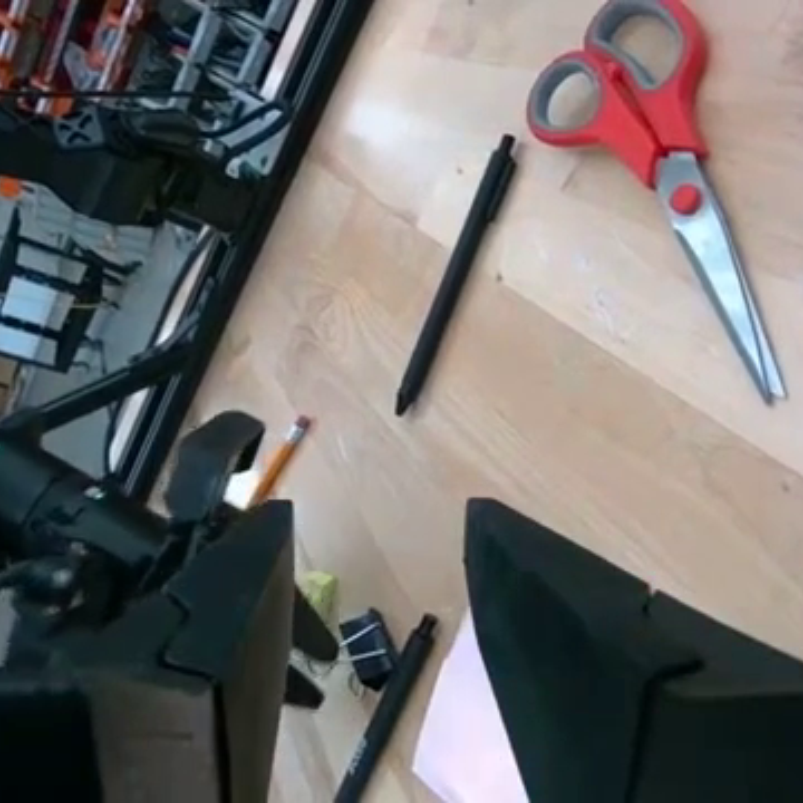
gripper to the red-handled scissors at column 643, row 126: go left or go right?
right
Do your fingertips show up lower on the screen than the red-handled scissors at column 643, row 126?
yes
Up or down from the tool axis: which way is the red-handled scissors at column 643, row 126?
up
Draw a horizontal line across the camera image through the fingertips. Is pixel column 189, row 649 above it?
no
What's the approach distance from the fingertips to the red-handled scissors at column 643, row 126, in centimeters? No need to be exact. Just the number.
20
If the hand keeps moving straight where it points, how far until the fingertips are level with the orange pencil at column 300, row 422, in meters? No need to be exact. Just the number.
0.33
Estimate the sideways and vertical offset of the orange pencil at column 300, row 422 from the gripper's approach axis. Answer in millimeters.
left: 16 / down: 117
